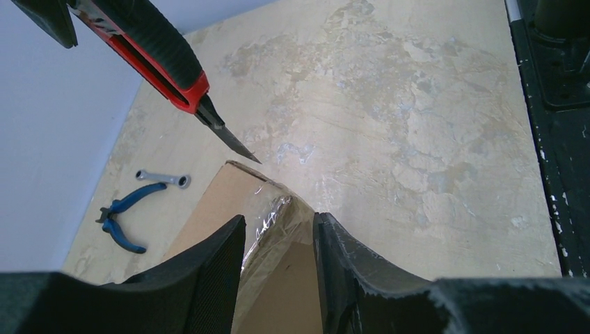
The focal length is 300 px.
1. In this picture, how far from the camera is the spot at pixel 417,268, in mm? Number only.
284
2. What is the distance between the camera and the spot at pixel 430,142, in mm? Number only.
331
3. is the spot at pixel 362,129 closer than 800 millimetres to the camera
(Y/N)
Y.
